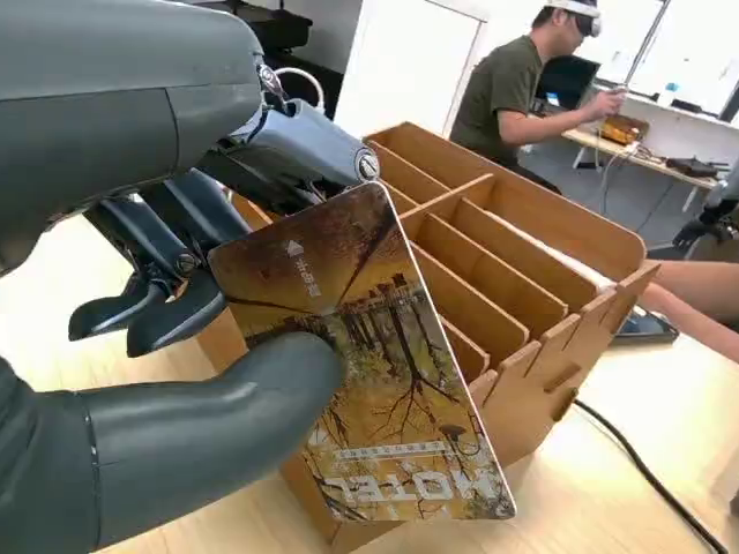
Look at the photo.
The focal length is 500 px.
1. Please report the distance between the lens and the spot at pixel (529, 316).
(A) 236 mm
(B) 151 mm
A
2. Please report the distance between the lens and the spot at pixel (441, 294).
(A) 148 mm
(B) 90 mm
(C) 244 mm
C
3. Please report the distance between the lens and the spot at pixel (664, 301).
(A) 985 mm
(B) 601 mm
B
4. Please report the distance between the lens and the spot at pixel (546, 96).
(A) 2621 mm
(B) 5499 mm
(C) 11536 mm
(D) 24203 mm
A
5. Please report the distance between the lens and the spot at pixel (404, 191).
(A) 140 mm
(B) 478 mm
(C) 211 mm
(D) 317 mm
D
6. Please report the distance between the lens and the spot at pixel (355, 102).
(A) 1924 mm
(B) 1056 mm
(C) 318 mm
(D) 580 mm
D
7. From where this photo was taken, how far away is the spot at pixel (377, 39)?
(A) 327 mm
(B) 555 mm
B
